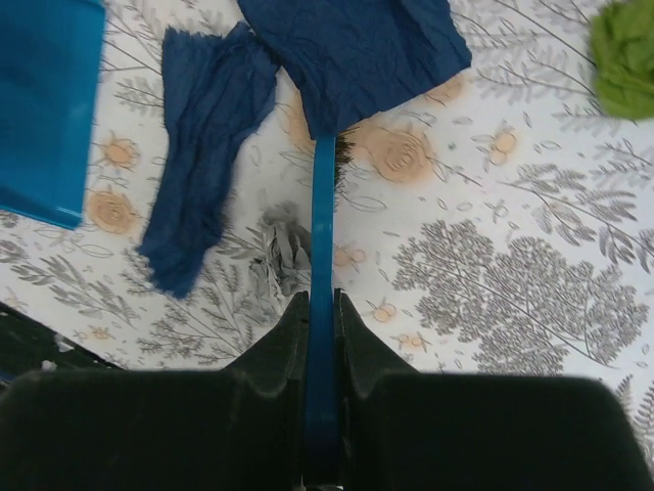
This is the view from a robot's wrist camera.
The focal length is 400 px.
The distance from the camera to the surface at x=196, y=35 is 19 cm.
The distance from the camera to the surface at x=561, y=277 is 23 cm.
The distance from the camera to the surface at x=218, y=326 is 27 cm.
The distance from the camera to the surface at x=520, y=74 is 18 cm.
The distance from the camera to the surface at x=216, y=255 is 24 cm.
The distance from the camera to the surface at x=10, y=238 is 25 cm.
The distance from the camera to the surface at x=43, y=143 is 22 cm.
